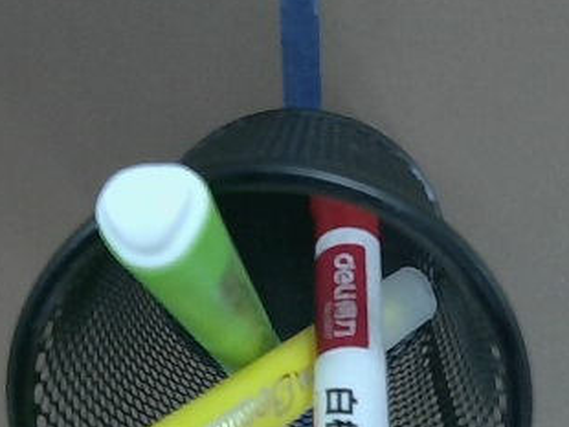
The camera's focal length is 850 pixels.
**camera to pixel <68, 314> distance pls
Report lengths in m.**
0.148 m

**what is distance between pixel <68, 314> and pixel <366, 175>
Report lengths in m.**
0.057 m

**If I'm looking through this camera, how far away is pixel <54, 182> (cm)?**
23.3 cm

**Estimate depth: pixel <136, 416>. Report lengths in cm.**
18.5 cm

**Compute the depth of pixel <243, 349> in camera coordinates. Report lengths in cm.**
15.8 cm

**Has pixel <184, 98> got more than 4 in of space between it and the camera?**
yes

